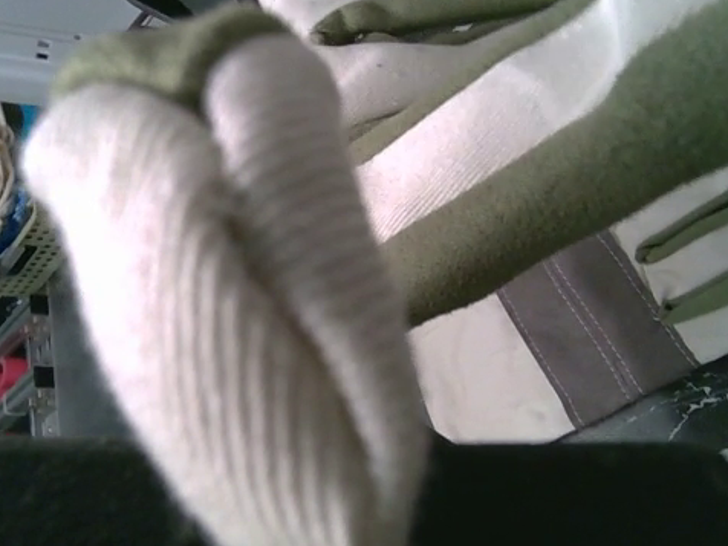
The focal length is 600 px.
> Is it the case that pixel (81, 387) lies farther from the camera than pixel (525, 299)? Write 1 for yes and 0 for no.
1
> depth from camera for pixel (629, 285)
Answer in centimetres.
35.8
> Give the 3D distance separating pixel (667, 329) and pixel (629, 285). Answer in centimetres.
3.2
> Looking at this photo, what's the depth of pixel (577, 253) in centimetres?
38.0
